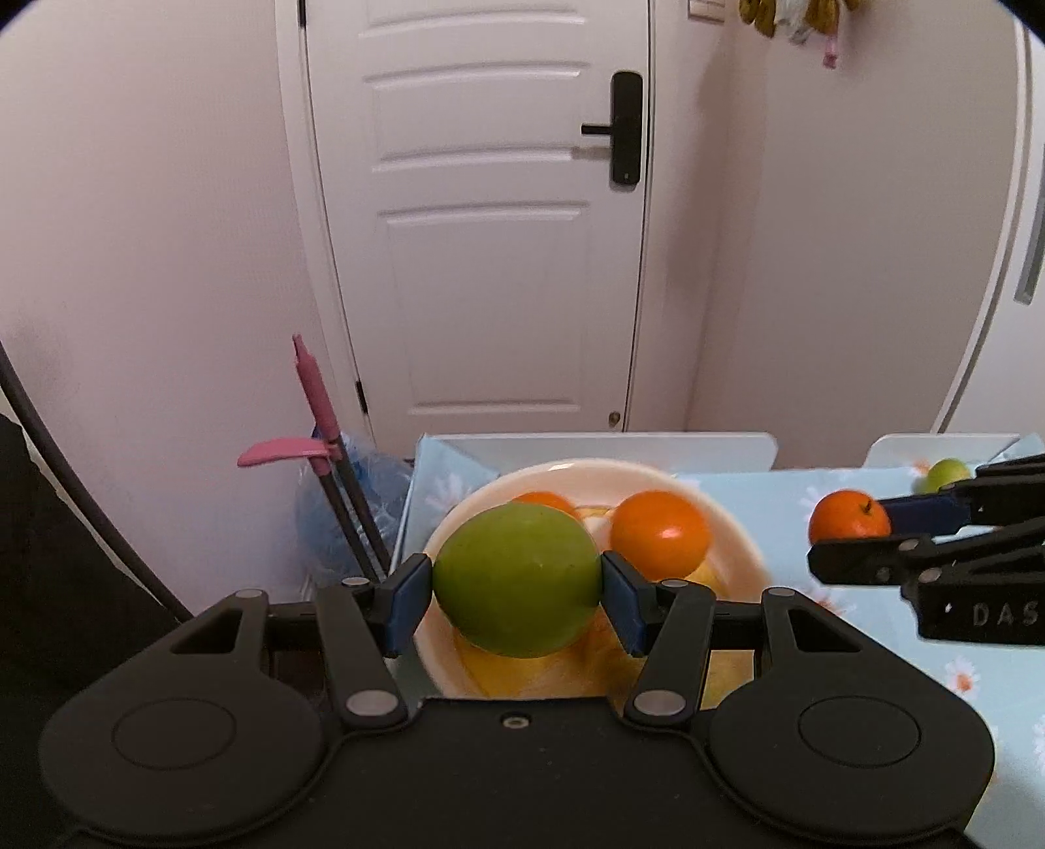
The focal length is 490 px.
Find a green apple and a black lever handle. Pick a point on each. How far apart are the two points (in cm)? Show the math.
Green apple: pixel (516, 578), depth ≈ 12.9 cm
Black lever handle: pixel (626, 93), depth ≈ 82.2 cm
Offset in the image plane ≈ 84.2 cm
Depth offset = 82.2 - 12.9 = 69.3 cm
Total distance = sqrt(offset in the image plane^2 + depth offset^2) = sqrt(84.2^2 + 69.3^2) = 109.1 cm
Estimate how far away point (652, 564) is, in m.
0.258
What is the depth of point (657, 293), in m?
1.156
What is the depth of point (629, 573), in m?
0.124
